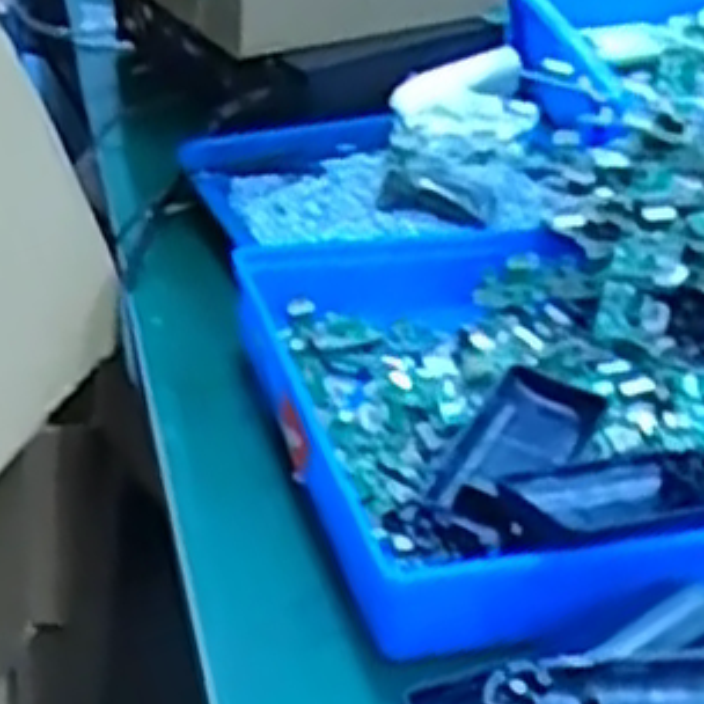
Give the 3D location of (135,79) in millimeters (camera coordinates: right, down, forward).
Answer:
(-156, -196, 1044)

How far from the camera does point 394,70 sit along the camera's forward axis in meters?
0.910

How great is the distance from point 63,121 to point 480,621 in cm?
121.5

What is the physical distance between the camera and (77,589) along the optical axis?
1.310 m

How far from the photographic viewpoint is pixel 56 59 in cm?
150.6

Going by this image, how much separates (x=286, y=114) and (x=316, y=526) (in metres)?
0.384

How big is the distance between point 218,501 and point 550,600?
15.9cm

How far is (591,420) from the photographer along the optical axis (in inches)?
23.44

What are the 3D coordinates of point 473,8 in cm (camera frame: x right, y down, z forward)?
(8.2, -23.4, 99.8)

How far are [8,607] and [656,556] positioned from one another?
45.9cm

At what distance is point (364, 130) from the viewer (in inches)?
34.72

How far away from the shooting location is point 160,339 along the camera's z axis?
0.735 meters

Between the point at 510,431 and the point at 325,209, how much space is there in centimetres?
30.3

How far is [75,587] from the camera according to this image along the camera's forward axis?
1.307 meters

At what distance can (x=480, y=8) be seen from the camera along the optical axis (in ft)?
3.284

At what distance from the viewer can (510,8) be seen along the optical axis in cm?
99.9

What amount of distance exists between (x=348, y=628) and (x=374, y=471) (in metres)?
0.074

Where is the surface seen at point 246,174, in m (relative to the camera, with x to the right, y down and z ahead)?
(-0.062, -0.104, 0.855)
